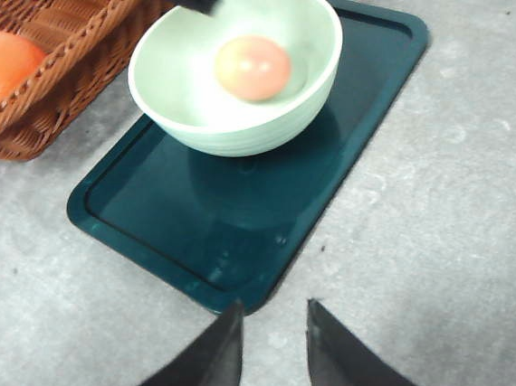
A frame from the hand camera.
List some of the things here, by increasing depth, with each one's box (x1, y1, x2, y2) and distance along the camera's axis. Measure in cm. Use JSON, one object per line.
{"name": "dark green tray", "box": [68, 0, 428, 313], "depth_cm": 25.8}
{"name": "pink-orange round fruit", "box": [215, 35, 291, 101], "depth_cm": 27.3}
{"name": "light green bowl", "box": [129, 0, 342, 156], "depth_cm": 28.1}

